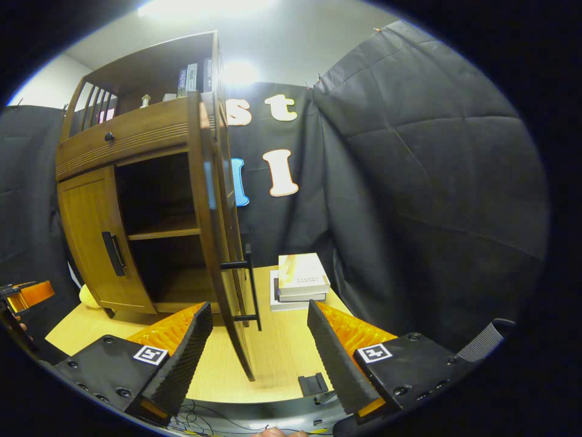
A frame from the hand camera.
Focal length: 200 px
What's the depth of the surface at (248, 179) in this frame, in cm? ~93.6 cm.
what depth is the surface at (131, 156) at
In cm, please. ~33.6 cm.
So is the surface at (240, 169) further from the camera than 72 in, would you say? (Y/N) N.
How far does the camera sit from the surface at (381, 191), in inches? ~33.8 in.
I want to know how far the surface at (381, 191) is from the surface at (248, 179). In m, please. ~0.656 m.
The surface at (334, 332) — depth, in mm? ~95 mm.
